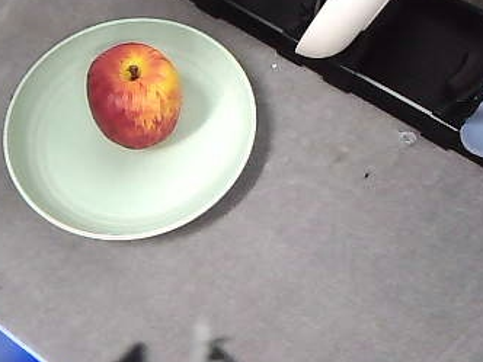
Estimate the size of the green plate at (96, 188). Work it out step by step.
Actual span ~ 19.8 cm
Opposite edges: (5, 129), (255, 129)
Span in pixels = 255 - 5 = 250 px
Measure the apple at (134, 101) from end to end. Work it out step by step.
Actual span ~ 7.7 cm
Opposite edges: (134, 42), (134, 147)
Span in pixels = 147 - 42 = 105 px
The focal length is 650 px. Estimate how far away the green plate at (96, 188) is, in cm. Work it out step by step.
Depth = focal length * actual span / span in pixels = 650 * 19.8 / 250 = 51.5 cm
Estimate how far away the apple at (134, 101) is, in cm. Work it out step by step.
Depth = focal length * actual span / span in pixels = 650 * 7.7 / 105 = 47.7 cm
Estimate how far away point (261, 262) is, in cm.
48.3
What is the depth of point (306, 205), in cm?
49.6
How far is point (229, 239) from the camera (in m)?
0.494
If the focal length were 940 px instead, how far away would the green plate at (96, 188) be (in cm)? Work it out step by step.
Depth = focal length * actual span / span in pixels = 940 * 19.8 / 250 = 74.4 cm
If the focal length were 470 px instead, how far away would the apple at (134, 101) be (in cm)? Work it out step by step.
Depth = focal length * actual span / span in pixels = 470 * 7.7 / 105 = 34.5 cm
